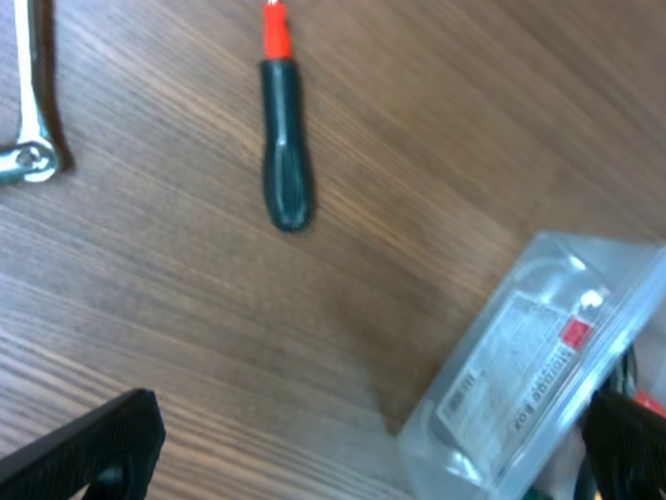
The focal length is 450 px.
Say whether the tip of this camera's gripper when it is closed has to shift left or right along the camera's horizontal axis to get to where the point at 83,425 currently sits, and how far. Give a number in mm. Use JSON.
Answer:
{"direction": "left", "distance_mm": 49}

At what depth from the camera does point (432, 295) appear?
254 mm

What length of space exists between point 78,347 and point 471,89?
0.761 feet

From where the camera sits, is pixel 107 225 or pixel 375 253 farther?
pixel 375 253

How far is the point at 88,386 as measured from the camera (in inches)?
8.79

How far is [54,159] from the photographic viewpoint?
0.191m

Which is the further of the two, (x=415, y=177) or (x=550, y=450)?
(x=415, y=177)

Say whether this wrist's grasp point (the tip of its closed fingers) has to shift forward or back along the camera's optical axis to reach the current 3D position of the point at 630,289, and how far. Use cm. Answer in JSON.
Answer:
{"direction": "forward", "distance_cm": 7.8}

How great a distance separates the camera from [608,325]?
16.9cm

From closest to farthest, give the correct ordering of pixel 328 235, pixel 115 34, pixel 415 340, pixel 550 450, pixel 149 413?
pixel 149 413 → pixel 550 450 → pixel 115 34 → pixel 328 235 → pixel 415 340

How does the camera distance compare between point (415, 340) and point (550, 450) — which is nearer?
point (550, 450)

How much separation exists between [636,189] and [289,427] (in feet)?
0.851

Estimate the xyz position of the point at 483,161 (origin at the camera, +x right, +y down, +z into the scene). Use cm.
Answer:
(8.4, -4.9, 24.4)

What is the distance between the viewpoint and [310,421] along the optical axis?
9.98 inches

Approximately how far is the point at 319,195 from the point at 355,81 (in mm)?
58

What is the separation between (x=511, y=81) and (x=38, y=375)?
0.277 metres

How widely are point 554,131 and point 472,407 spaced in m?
0.162

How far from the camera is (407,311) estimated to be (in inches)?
9.95

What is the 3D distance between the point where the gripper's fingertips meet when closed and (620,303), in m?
0.133

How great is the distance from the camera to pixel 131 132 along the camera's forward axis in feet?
0.673

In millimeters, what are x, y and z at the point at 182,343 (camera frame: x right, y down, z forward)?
(-73, 46, 229)

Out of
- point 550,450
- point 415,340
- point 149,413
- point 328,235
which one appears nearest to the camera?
point 149,413

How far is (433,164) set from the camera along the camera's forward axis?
0.239 metres

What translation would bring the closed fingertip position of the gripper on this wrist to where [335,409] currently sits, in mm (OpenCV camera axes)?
(-7, 56, 160)

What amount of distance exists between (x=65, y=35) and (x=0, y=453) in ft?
0.617

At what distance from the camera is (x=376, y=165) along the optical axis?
0.761ft

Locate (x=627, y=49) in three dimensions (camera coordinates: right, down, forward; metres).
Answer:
(0.175, -0.120, 0.250)
